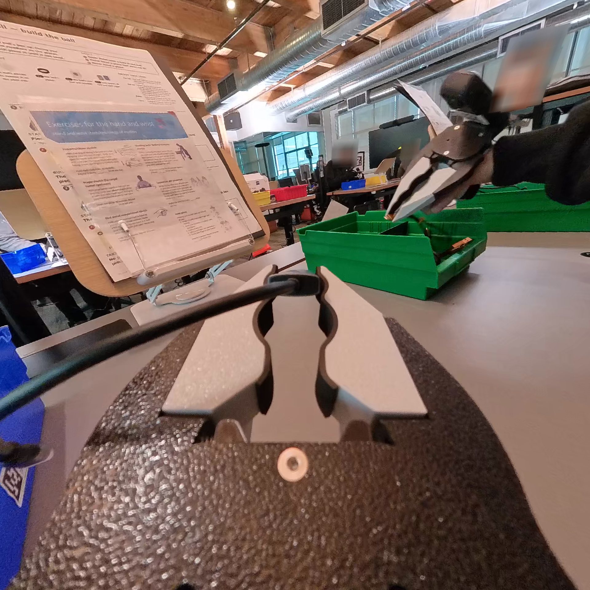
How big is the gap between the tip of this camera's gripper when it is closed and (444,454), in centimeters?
11.4

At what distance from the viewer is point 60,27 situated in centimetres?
354.1

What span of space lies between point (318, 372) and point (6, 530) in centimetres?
24.3

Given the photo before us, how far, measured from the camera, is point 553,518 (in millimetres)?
141

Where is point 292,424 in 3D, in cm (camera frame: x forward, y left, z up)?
(22.2, 0.2, -11.7)

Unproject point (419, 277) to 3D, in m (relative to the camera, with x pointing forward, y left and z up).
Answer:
(0.369, -0.186, 0.025)

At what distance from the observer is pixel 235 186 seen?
51.7cm

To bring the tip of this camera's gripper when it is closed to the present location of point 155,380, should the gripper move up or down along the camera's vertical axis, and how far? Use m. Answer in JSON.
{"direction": "down", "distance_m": 0.039}

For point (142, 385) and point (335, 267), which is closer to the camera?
point (142, 385)

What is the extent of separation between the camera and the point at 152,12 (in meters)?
3.30

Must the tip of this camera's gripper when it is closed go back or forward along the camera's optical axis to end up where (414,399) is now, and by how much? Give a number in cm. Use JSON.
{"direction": "back", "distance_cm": 8.6}

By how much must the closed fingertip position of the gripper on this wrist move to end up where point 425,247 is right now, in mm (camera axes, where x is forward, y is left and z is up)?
(186, -179, 51)

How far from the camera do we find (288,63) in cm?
391.4

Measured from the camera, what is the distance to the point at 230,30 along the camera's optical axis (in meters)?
3.97

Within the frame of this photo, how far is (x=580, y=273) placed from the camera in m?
0.38

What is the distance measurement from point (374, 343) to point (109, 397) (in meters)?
0.34

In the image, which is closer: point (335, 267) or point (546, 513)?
point (546, 513)

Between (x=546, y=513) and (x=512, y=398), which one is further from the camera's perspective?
(x=512, y=398)

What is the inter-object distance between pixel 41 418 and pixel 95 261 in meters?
0.20

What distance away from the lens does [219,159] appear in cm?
51.2

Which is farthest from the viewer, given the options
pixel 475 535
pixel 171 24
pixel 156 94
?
pixel 171 24

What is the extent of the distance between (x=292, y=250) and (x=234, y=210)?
31.7cm

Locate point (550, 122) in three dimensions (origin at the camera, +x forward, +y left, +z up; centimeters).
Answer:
(200.8, -207.3, 140.0)

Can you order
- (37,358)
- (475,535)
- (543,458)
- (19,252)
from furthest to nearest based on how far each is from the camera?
1. (19,252)
2. (37,358)
3. (543,458)
4. (475,535)

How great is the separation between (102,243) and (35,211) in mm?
1328

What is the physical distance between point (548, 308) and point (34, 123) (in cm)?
73.7

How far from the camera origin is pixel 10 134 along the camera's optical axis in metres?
1.06
